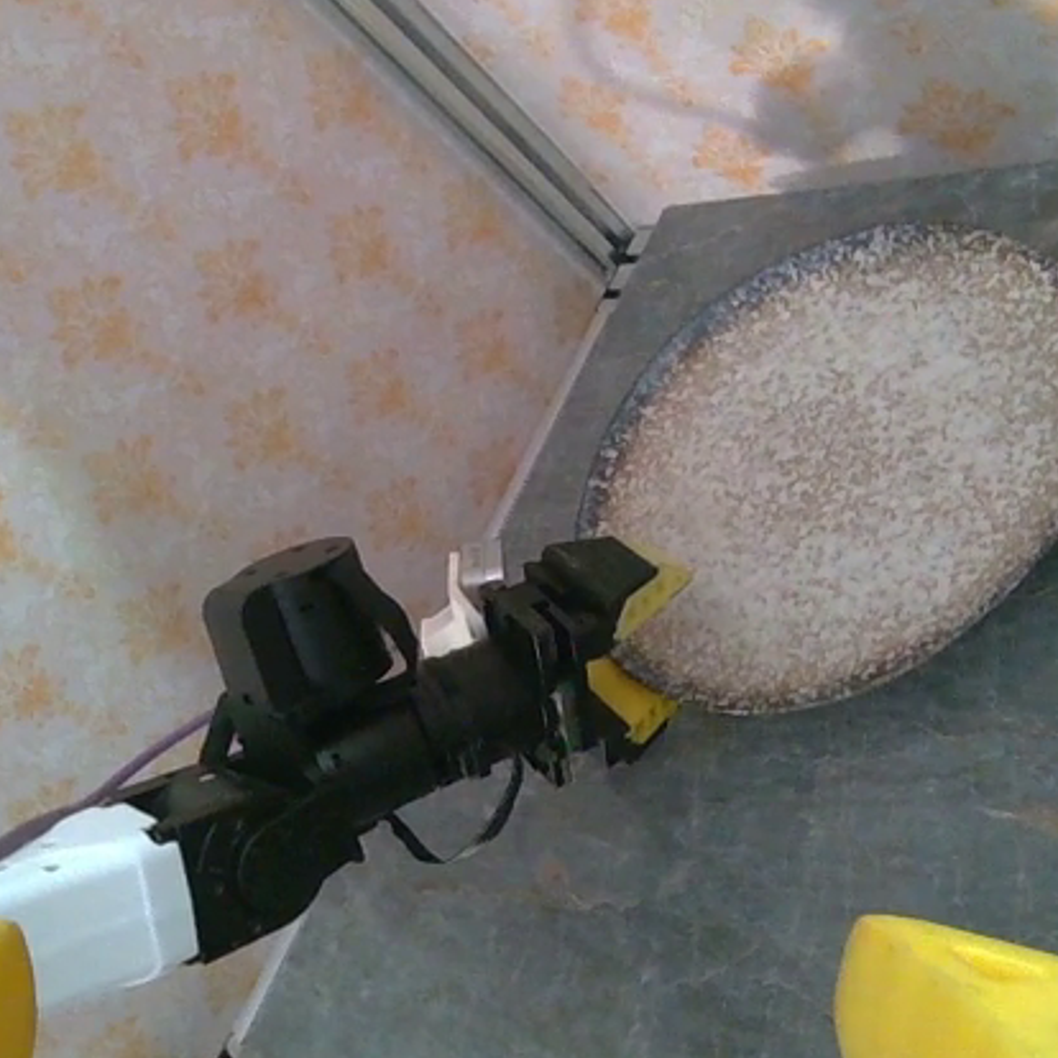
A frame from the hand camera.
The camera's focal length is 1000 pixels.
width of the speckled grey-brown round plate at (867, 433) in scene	10.6 inches
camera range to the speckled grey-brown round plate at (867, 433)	19.2 inches
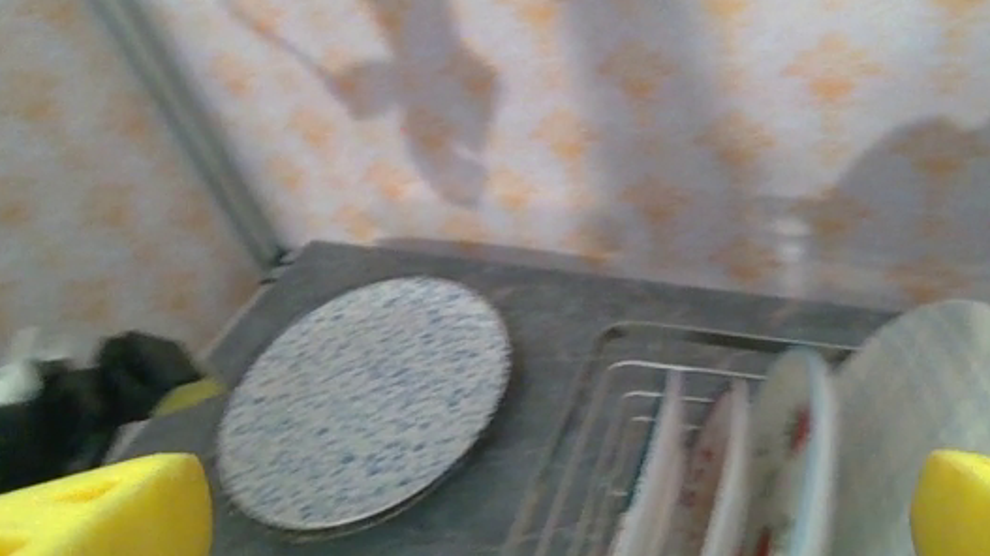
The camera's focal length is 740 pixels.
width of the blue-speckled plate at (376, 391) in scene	10.1 inches
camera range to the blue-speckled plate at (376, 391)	24.6 inches
